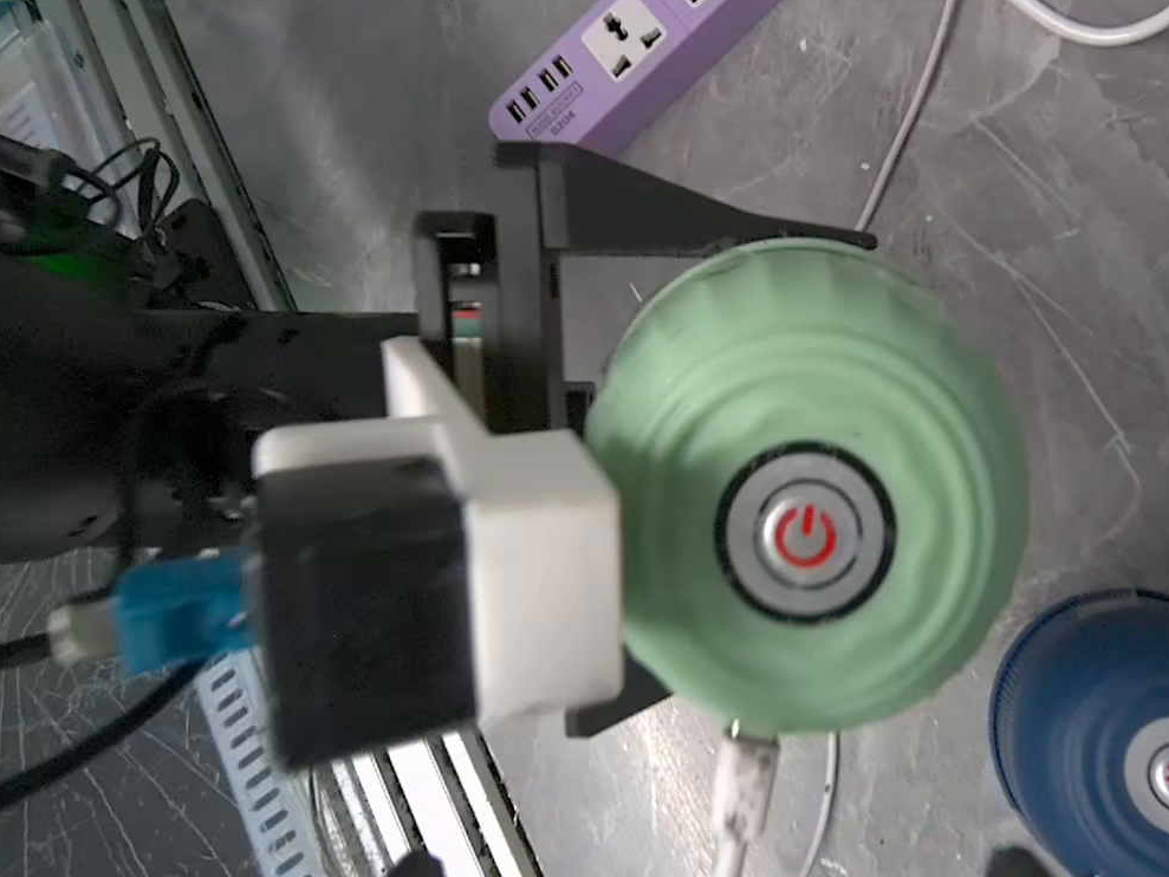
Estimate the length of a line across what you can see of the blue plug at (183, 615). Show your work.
True size ~ 1.3 cm
Edges: (174, 560), (192, 663)
Size in the image = sqrt((192 - 174)**2 + (663 - 560)**2) = 105 px
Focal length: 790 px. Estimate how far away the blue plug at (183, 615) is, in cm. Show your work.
Depth = focal length * true size / size in the image = 790 * 1.3 / 105 = 9.8 cm
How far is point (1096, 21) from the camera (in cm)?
36.5
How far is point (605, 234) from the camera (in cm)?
16.5
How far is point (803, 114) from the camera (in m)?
0.395
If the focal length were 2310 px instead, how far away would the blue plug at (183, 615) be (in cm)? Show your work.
Depth = focal length * true size / size in the image = 2310 * 1.3 / 105 = 28.6 cm
